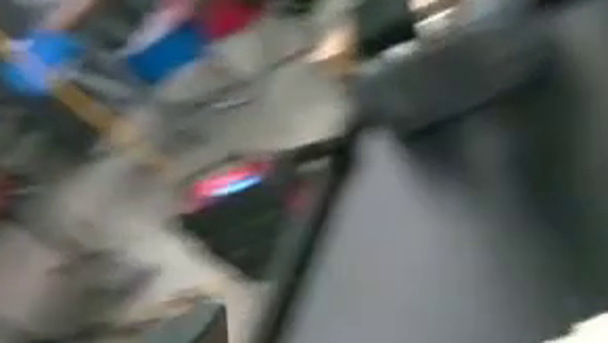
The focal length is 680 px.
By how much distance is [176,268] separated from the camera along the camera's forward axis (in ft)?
9.952

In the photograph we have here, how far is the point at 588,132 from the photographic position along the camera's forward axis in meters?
0.488

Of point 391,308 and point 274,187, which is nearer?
point 391,308

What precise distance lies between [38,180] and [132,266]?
6.210ft

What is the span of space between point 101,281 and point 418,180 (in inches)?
120.00

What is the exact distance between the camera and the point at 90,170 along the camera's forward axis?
16.002 ft

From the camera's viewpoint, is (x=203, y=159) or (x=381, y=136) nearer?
(x=381, y=136)

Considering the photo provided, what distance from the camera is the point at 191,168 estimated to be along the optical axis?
377.2cm

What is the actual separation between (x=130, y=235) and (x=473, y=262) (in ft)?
11.104

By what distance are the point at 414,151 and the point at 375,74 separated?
0.082m

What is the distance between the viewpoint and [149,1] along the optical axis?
3.752 m

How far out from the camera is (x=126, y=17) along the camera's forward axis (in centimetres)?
370.1

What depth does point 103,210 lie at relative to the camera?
13.465ft

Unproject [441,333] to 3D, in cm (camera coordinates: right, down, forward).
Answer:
(9.5, 11.1, 45.3)

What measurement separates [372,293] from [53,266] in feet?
11.755

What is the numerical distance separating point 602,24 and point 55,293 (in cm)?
333.0

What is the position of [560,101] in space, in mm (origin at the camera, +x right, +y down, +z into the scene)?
(209, -57, 536)

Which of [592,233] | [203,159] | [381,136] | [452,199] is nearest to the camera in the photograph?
[592,233]

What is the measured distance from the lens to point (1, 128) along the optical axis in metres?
4.862

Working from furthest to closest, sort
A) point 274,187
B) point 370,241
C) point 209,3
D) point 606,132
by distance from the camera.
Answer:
point 209,3
point 274,187
point 370,241
point 606,132

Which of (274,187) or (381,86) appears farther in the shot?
(274,187)

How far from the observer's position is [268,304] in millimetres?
615

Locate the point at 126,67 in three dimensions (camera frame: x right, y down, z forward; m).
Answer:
(-0.910, -0.530, 3.646)
